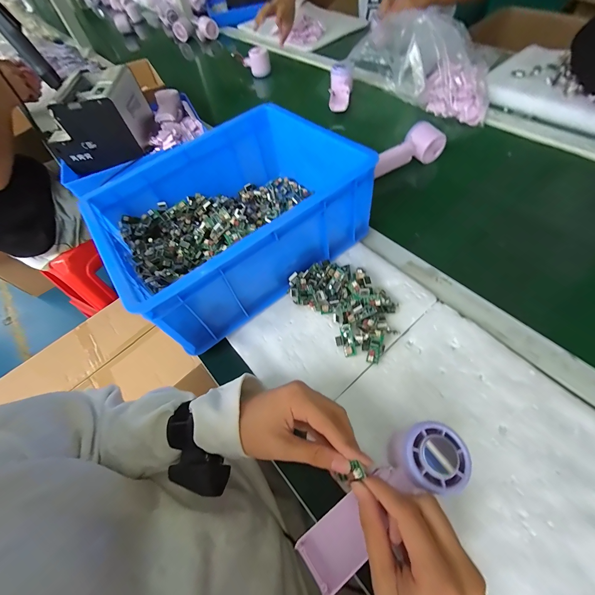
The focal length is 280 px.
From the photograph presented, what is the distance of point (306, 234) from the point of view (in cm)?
36.3

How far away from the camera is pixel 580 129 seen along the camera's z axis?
0.529 metres

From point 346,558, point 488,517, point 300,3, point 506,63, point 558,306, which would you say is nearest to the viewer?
point 346,558

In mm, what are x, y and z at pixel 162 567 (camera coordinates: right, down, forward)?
(-125, 250, 259)

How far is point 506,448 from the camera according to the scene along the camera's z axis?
0.287 meters

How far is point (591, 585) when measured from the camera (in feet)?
0.760

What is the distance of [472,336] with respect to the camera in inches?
13.73

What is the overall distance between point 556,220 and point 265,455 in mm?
602

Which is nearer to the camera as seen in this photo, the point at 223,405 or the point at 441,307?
the point at 223,405

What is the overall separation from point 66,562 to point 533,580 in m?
0.369

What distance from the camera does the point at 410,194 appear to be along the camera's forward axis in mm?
574

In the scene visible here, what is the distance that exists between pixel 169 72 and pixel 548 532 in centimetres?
185.7

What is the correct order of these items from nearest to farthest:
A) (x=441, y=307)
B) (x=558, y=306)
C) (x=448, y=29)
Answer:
(x=441, y=307) < (x=558, y=306) < (x=448, y=29)

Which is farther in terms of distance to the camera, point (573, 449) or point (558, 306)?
point (558, 306)

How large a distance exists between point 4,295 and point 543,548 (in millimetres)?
2070

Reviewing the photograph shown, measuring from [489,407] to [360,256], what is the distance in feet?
0.817

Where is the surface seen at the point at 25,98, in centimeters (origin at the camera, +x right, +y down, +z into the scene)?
(-74.0, -54.3, 76.1)

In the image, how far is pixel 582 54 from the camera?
0.559 metres

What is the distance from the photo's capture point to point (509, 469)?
0.278 meters

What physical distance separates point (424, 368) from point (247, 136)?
0.449m

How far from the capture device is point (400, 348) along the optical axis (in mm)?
352

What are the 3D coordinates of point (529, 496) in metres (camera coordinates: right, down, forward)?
(0.218, 0.188, 0.263)

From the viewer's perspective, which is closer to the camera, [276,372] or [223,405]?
[223,405]
